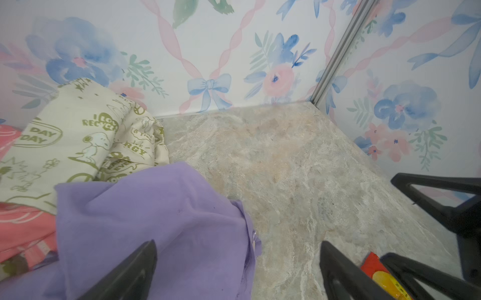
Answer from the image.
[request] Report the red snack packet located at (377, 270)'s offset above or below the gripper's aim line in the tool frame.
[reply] The gripper should go 24.3 cm down.
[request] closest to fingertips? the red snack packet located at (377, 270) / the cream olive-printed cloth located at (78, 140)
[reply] That's the cream olive-printed cloth.
